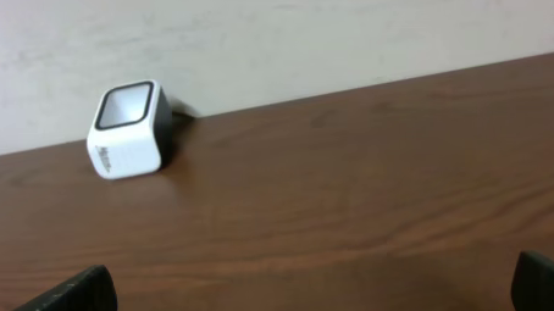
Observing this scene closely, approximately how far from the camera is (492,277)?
0.875ft

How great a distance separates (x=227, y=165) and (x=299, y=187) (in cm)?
11.2

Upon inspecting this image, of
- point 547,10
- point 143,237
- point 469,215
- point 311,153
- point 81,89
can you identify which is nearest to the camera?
point 469,215

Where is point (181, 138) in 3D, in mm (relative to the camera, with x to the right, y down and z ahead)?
(-137, -25, 582)

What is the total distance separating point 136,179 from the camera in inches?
20.00

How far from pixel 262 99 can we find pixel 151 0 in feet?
0.676

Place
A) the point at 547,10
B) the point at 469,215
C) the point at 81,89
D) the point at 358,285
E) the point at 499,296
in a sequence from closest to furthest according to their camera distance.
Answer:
the point at 499,296, the point at 358,285, the point at 469,215, the point at 547,10, the point at 81,89

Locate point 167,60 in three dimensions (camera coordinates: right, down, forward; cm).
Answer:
(-15.9, -14.0, 59.3)

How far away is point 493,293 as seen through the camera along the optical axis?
256 millimetres

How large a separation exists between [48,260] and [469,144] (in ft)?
1.460

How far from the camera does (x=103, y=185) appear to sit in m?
0.516

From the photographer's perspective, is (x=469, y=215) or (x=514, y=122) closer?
(x=469, y=215)

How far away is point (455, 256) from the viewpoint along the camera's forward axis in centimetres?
28.8

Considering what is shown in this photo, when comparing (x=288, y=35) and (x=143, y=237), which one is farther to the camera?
(x=288, y=35)

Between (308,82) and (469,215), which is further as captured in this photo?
(308,82)

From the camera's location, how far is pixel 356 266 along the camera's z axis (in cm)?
30.5

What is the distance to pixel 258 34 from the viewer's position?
566 mm

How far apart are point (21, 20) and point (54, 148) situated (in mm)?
197

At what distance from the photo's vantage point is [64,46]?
59.3 cm

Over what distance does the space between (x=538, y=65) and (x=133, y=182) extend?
56.4 cm

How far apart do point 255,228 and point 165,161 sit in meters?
0.210

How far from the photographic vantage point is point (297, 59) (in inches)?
22.85

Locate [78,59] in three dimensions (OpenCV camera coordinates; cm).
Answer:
(-29.0, -14.2, 60.0)
